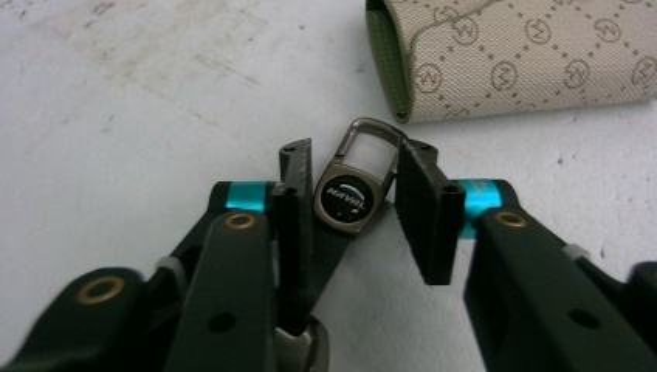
- How far off is the metal key fob near (350, 194) from whoever took this picture? No need to be exact.
- 10 centimetres or so.
- Quick one: depth of the white table mat near (140, 99)? No need to be exact.
- 12 centimetres from the camera.
- camera to the beige patterned wallet near (526, 59) longer than camera to point (601, 138)? Reply YES or NO.
- NO
- Point (301, 163) and point (634, 206): which of them is farther from the lens?
- Point (634, 206) is the more distant one.
- I need to know: is point (196, 148) over 6 centimetres from the camera? Reply YES or NO.
- YES
- Compute the depth of point (239, 130) in camera coordinates. No need to be exact.
- That's 12 centimetres.
